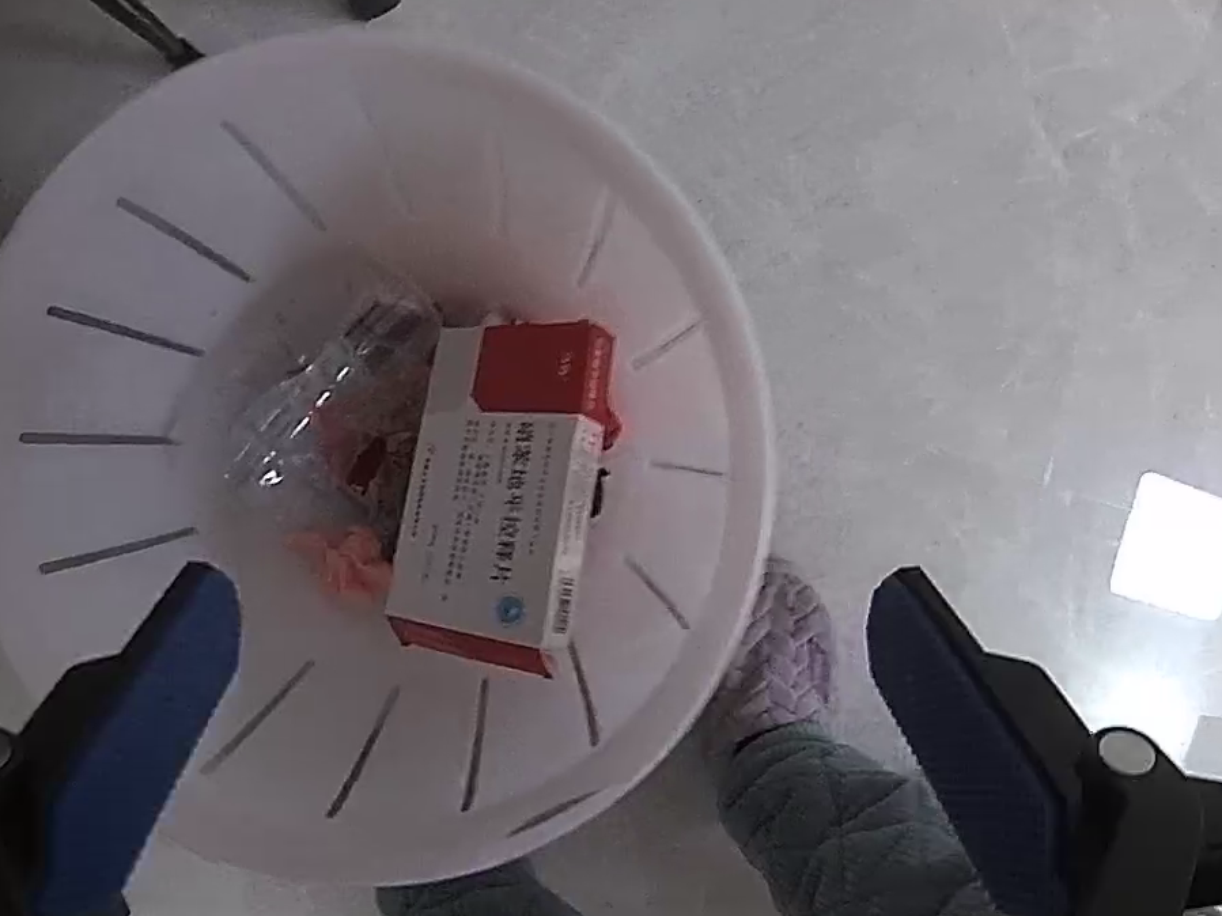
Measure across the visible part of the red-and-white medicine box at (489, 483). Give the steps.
Real span ≈ 9.1 cm
Edge pixels: (411, 467), (599, 506)
Span in pixels = √((599 − 411)² + (506 − 467)²) = 192 px
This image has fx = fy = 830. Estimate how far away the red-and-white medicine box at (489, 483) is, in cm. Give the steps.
Depth = focal length × real span ÷ span in pixels = 830 × 9.1 ÷ 192 = 39.3 cm
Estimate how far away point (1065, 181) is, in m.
0.684
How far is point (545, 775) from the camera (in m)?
0.319
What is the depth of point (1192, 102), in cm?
68.8
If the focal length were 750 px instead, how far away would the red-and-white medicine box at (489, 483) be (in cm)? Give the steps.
Depth = focal length × real span ÷ span in pixels = 750 × 9.1 ÷ 192 = 35.5 cm
